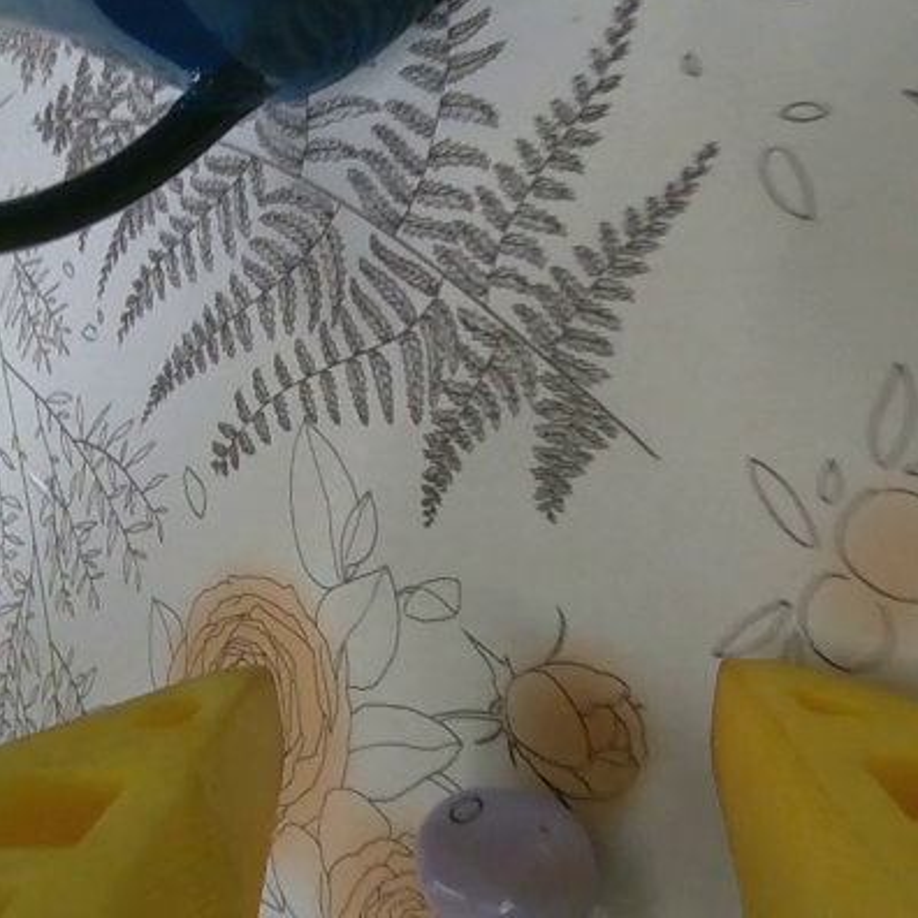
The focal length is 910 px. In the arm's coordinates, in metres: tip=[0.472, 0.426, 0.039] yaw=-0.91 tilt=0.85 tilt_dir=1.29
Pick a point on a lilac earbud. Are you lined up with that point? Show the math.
Lilac earbud: pixel (508, 854)
Going straight down, the gripper lands at: (585, 683)
Offset right in the picture ≈ -0.004 m
Offset up in the picture ≈ -0.017 m
Picture right, in the arm's axes = (cos(yaw), sin(yaw)) = (cos(-0.91), sin(-0.91)) = (0.614, -0.790)
Picture up, in the arm's axes = (-sin(yaw), cos(yaw)) = (0.790, 0.614)
Move = offset right × picture right + offset up × picture up = -0.004 × (0.614, -0.790) + (-0.017) × (0.790, 0.614) = (-0.016, -0.007) m
Target = tip + move = (0.472, 0.426) + (-0.016, -0.007) = (0.456, 0.419) m
Length of the move = √((-0.016)² + (-0.007)²) = 0.017 m
Lined up (within 0.02 m)? 0.017 < 0.02, so yes
